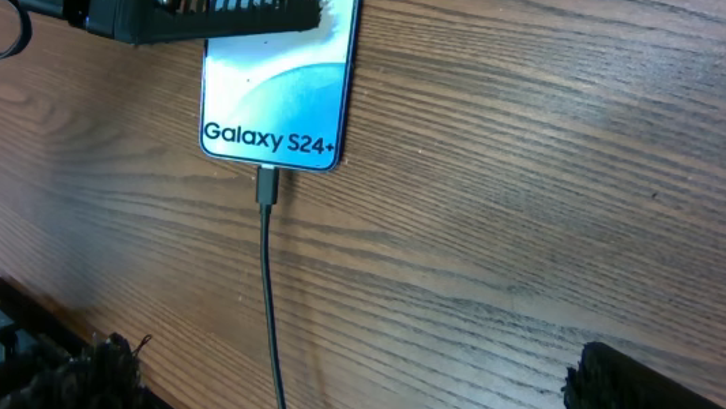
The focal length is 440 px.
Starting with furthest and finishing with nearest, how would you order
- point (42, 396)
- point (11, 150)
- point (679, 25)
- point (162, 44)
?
point (11, 150), point (162, 44), point (679, 25), point (42, 396)

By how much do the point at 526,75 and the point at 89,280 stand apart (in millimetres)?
378

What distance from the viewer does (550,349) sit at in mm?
204

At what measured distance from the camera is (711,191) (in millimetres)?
168

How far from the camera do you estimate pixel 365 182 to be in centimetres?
23.7

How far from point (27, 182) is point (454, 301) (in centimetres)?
40.7

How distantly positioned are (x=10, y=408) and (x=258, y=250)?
21.7 centimetres

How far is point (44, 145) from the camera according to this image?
38.5cm

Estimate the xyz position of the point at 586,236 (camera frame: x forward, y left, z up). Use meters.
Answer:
(0.191, -0.097, -0.014)

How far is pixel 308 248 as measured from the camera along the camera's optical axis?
26.1cm

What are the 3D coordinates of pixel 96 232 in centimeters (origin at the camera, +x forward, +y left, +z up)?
(36.4, 22.0, -2.3)

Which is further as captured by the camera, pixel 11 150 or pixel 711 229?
pixel 11 150

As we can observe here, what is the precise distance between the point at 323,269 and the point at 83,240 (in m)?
0.244

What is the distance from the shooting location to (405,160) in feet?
0.739

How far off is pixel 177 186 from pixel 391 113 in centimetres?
16.9

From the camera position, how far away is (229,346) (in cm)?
30.4

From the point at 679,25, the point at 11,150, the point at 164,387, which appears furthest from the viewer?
the point at 11,150

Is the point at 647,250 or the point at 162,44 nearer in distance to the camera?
the point at 647,250

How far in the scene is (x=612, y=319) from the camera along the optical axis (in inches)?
7.51

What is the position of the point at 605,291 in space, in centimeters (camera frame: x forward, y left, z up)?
(19.1, -10.5, -3.8)

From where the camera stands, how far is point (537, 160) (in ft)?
0.644

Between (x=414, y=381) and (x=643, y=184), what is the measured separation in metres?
0.148

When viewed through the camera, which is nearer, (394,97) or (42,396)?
(42,396)
